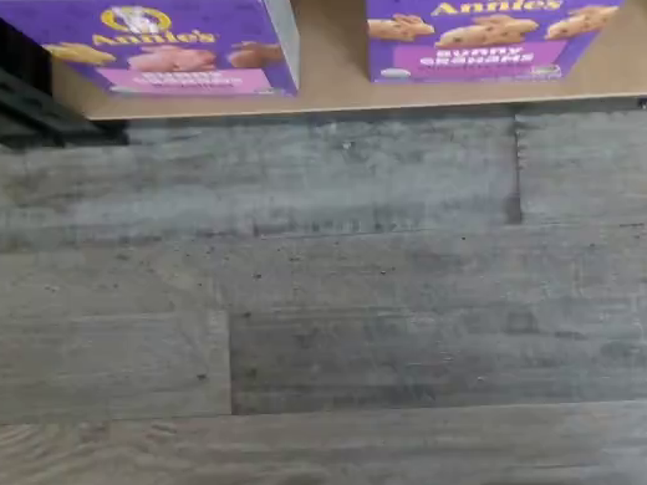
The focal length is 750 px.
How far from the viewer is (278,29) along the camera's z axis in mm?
411

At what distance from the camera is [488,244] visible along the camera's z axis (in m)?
0.601

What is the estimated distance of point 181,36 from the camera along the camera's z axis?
41.0 centimetres

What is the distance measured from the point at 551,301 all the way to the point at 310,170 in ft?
0.723

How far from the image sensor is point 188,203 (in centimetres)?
62.5

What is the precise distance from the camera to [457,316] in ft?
1.959

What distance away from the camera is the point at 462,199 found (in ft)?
1.989

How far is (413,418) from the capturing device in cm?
59.2

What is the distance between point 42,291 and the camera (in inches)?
24.69

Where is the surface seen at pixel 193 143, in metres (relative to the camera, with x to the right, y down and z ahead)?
(-0.109, -0.083, 0.630)

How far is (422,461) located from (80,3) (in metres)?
0.413

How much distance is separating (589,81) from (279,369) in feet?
1.051

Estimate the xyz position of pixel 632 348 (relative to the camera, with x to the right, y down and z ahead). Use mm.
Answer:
(241, 83, 585)

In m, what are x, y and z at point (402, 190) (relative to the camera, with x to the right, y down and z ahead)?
(0.065, -0.042, 0.611)

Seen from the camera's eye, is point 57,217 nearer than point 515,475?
No

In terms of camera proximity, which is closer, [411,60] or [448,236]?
[411,60]

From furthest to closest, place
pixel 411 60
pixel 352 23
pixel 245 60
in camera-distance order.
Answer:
pixel 352 23 → pixel 411 60 → pixel 245 60

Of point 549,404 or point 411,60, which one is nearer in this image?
point 411,60

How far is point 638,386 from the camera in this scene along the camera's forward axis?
0.582 m

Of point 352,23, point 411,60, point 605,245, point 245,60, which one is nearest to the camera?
point 245,60

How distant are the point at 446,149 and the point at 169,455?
33.4 cm

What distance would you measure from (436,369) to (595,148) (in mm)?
218

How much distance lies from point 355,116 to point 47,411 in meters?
0.349
